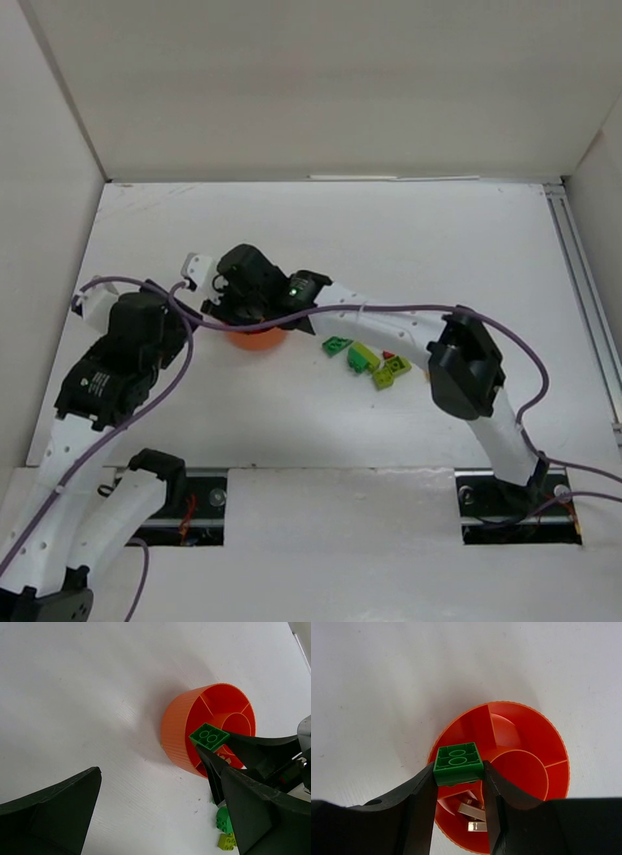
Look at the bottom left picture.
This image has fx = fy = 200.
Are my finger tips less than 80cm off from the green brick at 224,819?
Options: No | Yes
Yes
